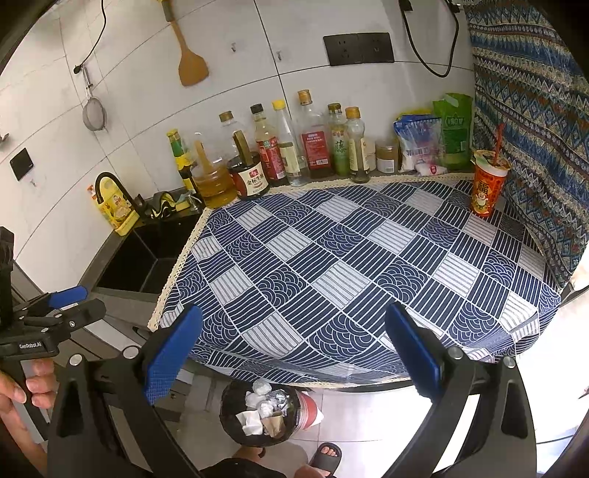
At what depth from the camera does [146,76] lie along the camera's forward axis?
458 millimetres

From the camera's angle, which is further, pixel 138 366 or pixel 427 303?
pixel 427 303

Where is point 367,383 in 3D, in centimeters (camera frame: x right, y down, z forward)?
(18.5, 34.1, 45.4)

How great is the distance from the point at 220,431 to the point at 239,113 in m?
1.43

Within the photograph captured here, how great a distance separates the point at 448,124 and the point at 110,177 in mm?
1092

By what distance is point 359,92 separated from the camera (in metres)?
0.48

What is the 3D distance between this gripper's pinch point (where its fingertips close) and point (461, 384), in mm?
99

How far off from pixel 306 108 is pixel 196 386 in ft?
4.75

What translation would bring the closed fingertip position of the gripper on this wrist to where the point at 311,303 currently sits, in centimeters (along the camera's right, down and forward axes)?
(3.1, 6.1, 23.6)

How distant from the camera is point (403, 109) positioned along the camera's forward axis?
0.48 metres

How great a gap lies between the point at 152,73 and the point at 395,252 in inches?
33.08

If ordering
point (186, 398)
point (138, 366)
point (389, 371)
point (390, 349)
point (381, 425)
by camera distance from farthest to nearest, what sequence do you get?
point (186, 398)
point (381, 425)
point (389, 371)
point (390, 349)
point (138, 366)

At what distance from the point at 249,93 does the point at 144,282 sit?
815mm

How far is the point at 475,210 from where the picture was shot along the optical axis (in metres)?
0.39

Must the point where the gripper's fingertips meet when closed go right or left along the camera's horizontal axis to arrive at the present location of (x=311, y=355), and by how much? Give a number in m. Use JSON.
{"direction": "right", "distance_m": 0.029}

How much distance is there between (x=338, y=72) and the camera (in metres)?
0.45

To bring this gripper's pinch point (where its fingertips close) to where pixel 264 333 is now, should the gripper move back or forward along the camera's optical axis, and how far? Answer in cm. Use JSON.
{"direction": "forward", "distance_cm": 21.4}

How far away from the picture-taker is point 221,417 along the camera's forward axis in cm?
50.4

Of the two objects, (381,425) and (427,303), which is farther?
(381,425)

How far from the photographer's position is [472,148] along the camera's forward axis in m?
0.48

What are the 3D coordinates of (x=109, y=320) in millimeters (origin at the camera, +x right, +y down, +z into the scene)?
(-738, 310, 653)

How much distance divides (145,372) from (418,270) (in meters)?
0.40

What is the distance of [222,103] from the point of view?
0.54m

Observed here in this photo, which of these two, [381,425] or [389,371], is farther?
[381,425]

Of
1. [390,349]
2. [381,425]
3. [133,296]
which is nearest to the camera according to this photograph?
[390,349]

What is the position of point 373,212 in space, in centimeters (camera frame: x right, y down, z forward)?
(18.1, -7.1, 47.9)

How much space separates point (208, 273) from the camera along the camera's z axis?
0.47m
